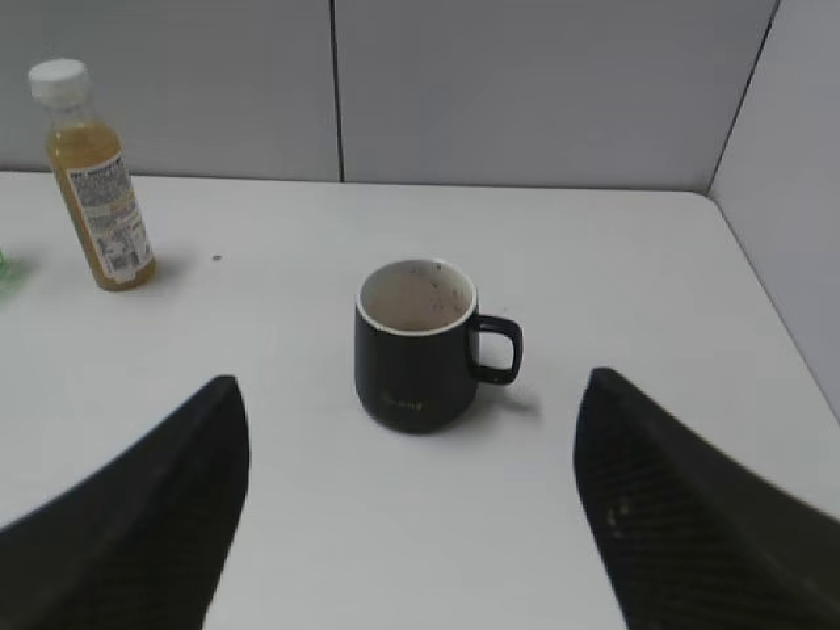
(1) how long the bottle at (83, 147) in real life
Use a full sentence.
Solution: The actual length of the bottle at (83, 147) is close to 18.6 centimetres.
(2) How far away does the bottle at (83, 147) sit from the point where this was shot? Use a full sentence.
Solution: The z-distance from the camera to the bottle at (83, 147) is 48.4 centimetres.
